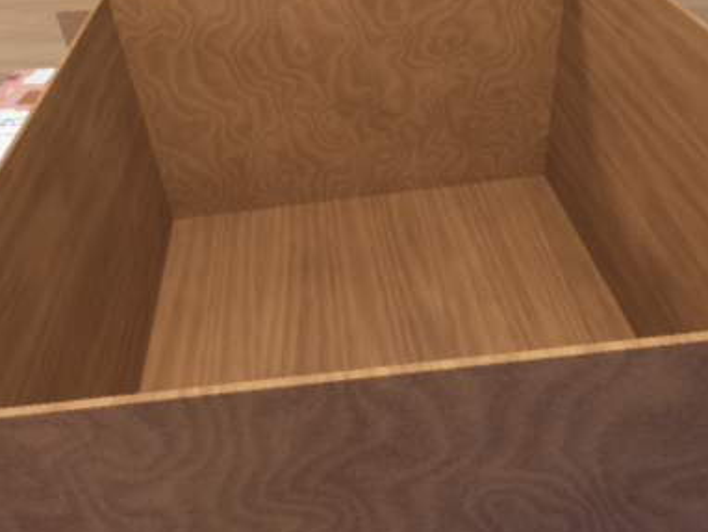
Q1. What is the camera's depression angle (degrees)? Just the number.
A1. 38

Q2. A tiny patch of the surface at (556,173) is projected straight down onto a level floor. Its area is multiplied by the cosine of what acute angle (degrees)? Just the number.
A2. 89

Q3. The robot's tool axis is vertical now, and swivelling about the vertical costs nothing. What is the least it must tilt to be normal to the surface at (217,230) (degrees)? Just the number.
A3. 0

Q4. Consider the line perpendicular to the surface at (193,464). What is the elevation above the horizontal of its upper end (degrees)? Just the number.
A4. 0

